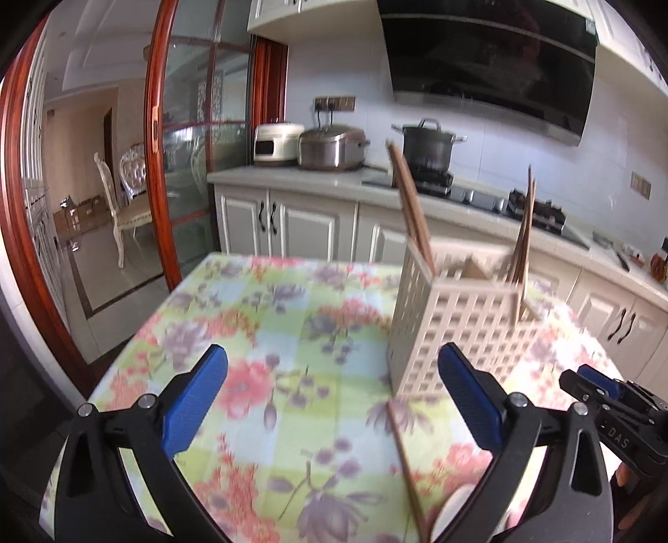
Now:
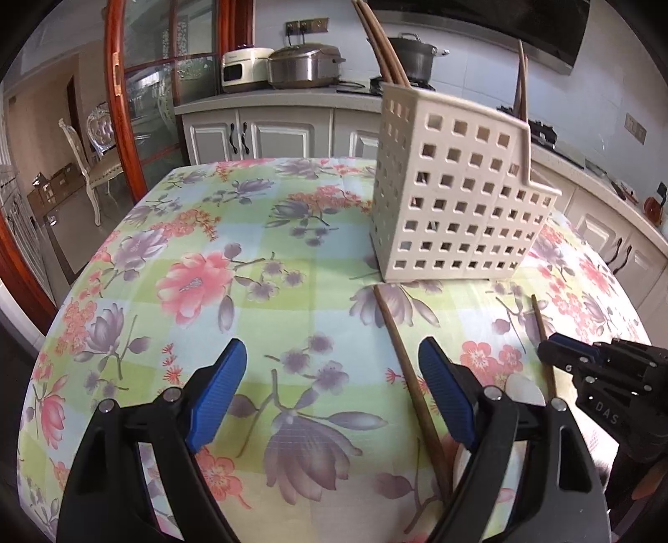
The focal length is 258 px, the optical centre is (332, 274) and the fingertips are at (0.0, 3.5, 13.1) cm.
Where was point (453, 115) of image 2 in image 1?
[458, 291]
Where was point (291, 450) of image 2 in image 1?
[318, 516]
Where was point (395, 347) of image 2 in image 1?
[398, 449]
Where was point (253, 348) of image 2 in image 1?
[292, 445]
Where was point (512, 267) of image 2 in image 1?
[501, 381]
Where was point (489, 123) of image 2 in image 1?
[487, 292]
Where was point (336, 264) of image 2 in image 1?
[357, 381]
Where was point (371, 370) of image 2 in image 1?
[379, 464]
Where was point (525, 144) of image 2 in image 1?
[515, 301]
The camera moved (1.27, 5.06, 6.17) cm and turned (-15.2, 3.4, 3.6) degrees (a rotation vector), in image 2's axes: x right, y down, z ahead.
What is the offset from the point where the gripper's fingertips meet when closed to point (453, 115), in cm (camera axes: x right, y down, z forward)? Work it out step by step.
Same point in image 1: (458, 291)
Lens distortion: too large to triangulate
Depth ≈ 11.2 cm
Right of the camera ≈ 6.7 cm
Down from the camera ≈ -8.8 cm
From the fingertips = (right, down, depth) - fingertips = (6.7, -8.8, 11.2) - (0.0, 3.5, 13.1) = (6.7, -12.3, -1.9) cm
Between the fingers? no
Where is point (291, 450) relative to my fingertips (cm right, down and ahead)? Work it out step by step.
Same point in image 1: (318, 516)
Lens distortion: too large to triangulate
Depth ≈ 11.8 cm
Right of the camera ≈ -2.3 cm
Down from the camera ≈ 9.8 cm
From the fingertips = (right, down, depth) - fingertips = (-2.3, 9.8, 11.8) - (0.0, 3.5, 13.1) = (-2.3, 6.3, -1.3) cm
Between the fingers? no
